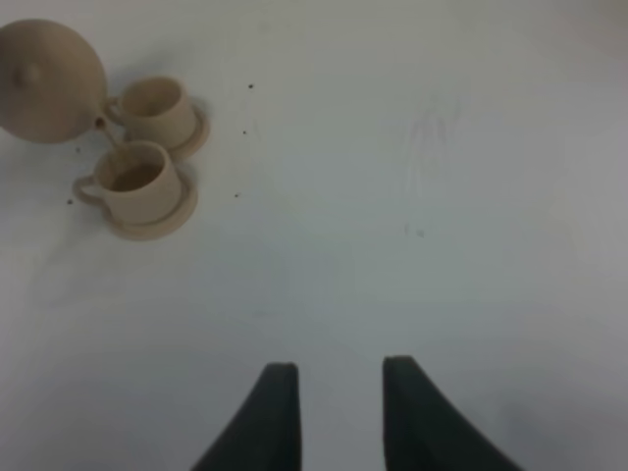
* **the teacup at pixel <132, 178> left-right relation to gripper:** Left.
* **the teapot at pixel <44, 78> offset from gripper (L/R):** 17 cm to the left.
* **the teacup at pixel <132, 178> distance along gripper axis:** 35 cm.
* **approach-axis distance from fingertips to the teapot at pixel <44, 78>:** 30 cm.
